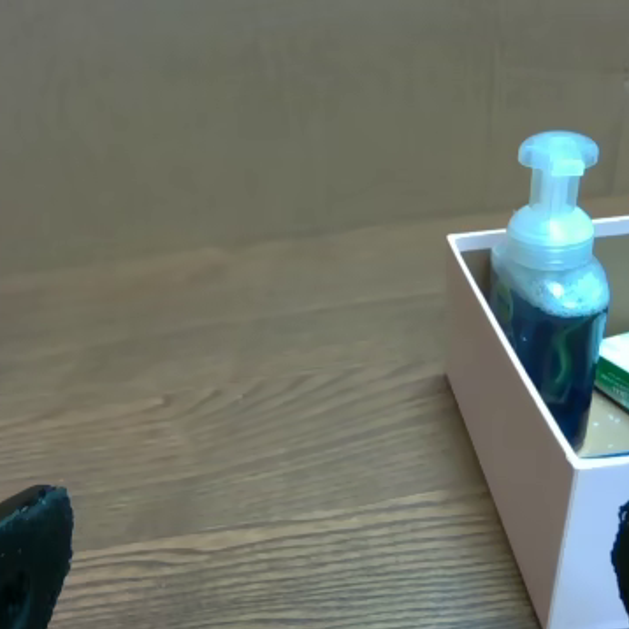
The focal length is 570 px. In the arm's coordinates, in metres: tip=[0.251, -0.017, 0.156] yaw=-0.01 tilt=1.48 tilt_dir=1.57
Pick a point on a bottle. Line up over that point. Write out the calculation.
Bottle: pixel (547, 273)
Where the gripper would land: below the picture
Gap right in the picture ≈ 0.095 m
Gap up in the picture ≈ 0.187 m
Picture right, in the arm's axes = (cos(yaw), sin(yaw)) = (cos(-0.01), sin(-0.01)) = (1.000, -0.010)
Picture up, in the arm's axes = (-sin(yaw), cos(yaw)) = (0.010, 1.000)
Move = gap right · picture right + gap up · picture up = 0.095 · (1.000, -0.010) + 0.187 · (0.010, 1.000) = (0.097, 0.186) m
New position = tip + move = (0.251, -0.017) + (0.097, 0.186) = (0.348, 0.169) m
Distance to move = √(0.097² + 0.186²) = 0.210 m
Lined up already (within 0.02 m)? 0.210 ≥ 0.02, so no
